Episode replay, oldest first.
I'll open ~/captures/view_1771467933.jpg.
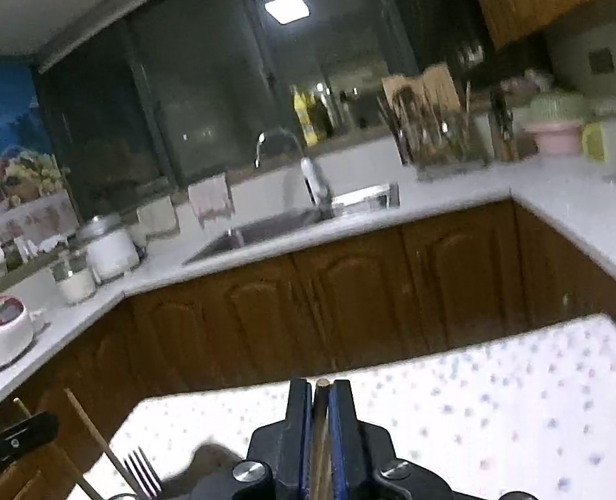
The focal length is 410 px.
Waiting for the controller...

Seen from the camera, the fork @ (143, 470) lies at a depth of 0.24 m.
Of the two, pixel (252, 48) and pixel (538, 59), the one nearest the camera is pixel (538, 59).
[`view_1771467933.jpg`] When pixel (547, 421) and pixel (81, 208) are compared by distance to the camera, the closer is pixel (547, 421).
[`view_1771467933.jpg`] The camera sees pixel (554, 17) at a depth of 0.87 m.
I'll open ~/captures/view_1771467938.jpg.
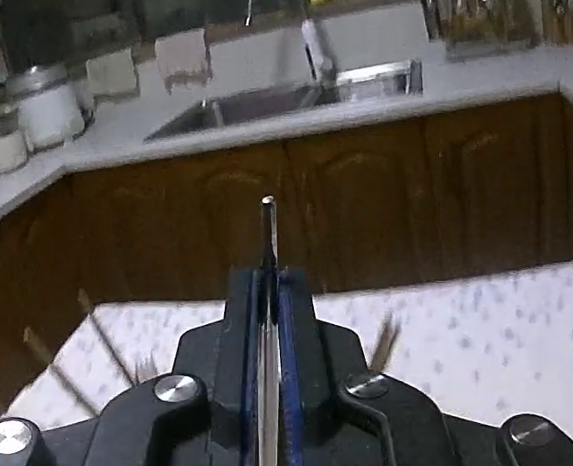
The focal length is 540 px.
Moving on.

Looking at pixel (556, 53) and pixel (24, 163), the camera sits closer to pixel (556, 53).
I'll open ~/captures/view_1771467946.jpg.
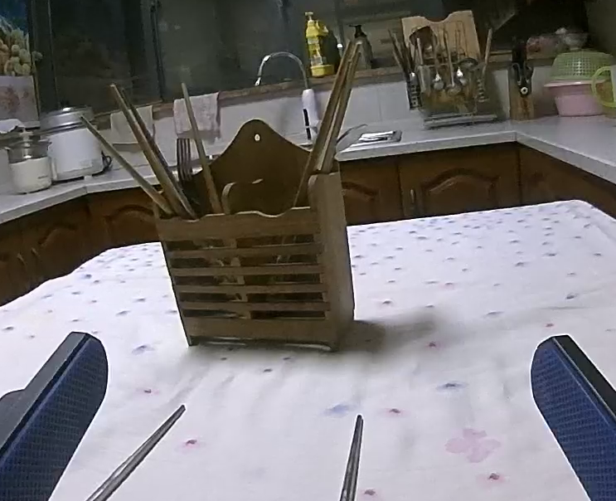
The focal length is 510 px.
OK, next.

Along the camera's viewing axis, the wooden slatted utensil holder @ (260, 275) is 0.40 m out.
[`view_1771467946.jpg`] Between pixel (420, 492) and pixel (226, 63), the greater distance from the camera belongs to pixel (226, 63).
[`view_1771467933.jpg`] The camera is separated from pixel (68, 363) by 1.13 m.
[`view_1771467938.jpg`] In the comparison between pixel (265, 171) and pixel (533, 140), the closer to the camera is pixel (533, 140).
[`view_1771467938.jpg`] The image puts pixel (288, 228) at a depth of 1.47 m.
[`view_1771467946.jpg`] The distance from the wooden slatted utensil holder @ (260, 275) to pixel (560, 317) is 0.24 m.
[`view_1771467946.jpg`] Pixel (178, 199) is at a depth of 0.41 m.
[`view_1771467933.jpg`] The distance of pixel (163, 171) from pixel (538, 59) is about 1.95 m.
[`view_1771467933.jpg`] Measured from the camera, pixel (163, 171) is 2.07 m away.
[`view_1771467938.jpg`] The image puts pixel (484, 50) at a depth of 1.49 m.
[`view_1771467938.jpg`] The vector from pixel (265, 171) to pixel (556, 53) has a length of 0.90 m.
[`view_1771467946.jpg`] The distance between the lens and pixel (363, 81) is 1.89 m.
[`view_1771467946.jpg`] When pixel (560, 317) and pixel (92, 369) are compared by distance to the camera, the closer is pixel (92, 369).
